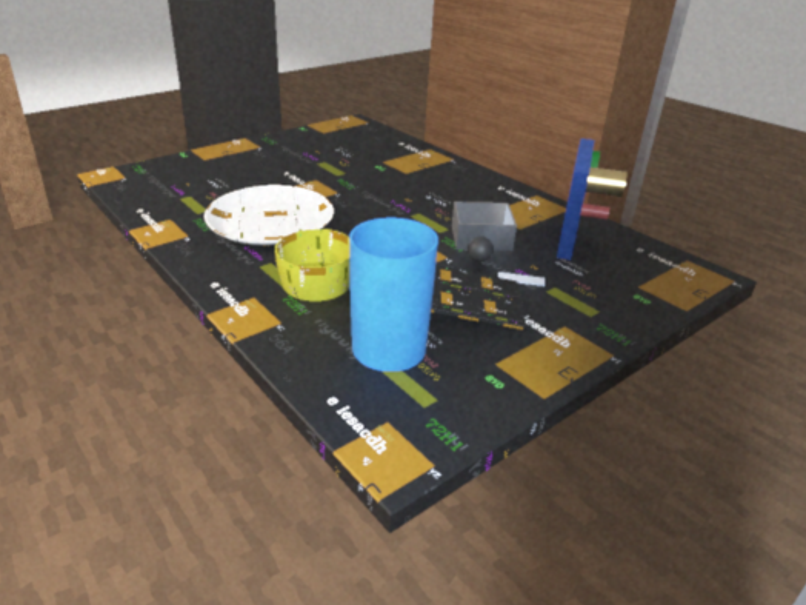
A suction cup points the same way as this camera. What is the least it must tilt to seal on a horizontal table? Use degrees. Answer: 56°
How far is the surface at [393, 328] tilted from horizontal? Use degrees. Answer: 88°
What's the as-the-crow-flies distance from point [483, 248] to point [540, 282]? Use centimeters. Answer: 10 cm
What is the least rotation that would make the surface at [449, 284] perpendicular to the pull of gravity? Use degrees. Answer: 9°
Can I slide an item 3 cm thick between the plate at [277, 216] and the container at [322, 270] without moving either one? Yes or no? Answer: yes
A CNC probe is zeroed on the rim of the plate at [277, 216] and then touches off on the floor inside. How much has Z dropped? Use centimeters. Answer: 2 cm
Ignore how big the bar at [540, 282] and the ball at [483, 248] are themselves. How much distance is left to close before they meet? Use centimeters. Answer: 3 cm
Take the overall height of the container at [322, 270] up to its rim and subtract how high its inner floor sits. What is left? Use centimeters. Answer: 5 cm
